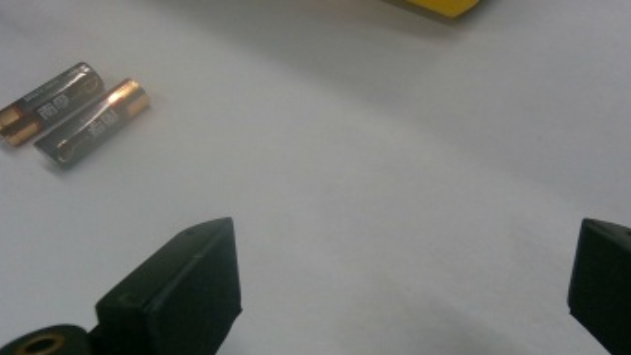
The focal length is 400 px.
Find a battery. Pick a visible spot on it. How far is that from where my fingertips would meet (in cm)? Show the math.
Where the fingertips would meet: pixel (396, 251), depth: about 11.2 cm
Battery: pixel (74, 138), depth: about 16.3 cm
Forward = object depth - fingertip depth = 16.3 - 11.2 = 5.1 cm
Right of the fingertips: about -12.9 cm
Down from the fingertips: about -4.2 cm
Total distance = sqrt(forward^2 + right^2 + down^2) = sqrt(5.1^2 + (-12.9)^2 + (-4.2)^2) = 14.5 cm
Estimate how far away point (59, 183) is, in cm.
16.2
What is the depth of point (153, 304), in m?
0.06
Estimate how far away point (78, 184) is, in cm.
16.1
